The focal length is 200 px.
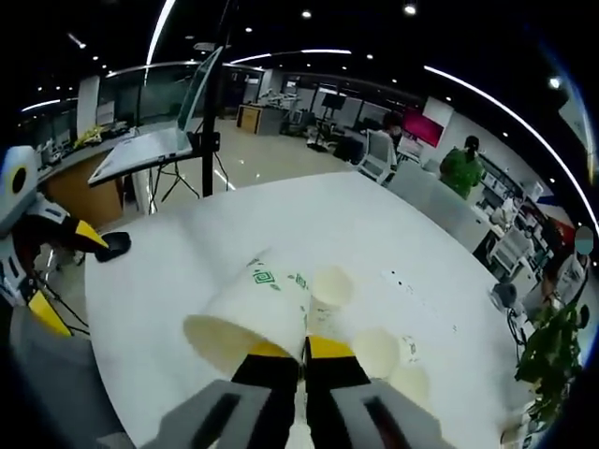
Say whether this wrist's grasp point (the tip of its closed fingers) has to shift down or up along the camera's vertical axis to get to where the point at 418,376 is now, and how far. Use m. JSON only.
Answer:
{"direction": "down", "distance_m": 0.122}

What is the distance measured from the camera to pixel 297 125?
14.024 feet

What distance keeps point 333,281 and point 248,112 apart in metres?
4.732

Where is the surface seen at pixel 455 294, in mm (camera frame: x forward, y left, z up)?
(444, -470, -166)

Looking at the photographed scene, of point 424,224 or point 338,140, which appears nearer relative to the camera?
point 424,224

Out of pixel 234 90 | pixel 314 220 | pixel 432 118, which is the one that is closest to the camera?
pixel 314 220

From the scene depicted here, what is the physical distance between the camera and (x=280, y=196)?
1.946 feet

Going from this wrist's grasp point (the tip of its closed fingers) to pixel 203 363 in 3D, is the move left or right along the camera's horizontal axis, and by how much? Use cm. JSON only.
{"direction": "left", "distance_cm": 14.3}

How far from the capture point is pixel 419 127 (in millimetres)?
1824

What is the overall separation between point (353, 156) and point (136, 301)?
375.6 centimetres

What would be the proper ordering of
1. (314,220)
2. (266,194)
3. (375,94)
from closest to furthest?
(314,220), (266,194), (375,94)

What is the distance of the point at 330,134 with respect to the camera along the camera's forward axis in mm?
3773

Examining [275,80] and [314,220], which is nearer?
[314,220]

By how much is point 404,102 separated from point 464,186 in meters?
3.013

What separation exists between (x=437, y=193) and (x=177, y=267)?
3.458ft

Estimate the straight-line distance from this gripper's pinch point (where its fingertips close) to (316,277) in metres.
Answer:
0.145

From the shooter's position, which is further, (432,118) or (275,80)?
(275,80)

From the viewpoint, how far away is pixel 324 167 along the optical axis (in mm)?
3038

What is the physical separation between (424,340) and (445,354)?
2.99 inches

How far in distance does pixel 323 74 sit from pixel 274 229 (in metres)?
5.415

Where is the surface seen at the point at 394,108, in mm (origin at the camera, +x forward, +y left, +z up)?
(3218, -2051, 2880)

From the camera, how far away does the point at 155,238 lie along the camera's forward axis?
1.122 feet

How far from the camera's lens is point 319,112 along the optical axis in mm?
4308

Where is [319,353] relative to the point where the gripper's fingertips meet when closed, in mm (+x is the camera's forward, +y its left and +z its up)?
(-36, 1, -5)

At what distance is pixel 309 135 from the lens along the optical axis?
14.074ft

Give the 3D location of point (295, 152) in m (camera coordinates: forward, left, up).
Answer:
(3.408, 0.098, 1.636)

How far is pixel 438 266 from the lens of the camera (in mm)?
532
